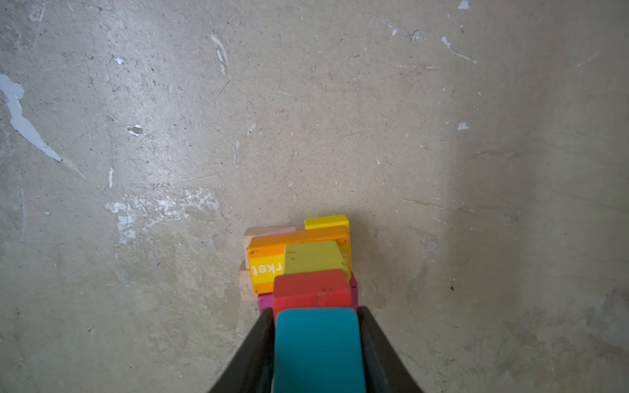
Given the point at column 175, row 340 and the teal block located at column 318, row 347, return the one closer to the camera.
The teal block located at column 318, row 347.
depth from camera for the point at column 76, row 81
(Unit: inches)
5.3in.
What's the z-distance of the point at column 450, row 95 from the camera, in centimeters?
15.6cm.
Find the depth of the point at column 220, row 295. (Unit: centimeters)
17.6cm.
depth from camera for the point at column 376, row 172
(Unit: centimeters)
16.4cm.
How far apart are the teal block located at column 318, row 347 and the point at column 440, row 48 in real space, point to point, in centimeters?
17.9cm.
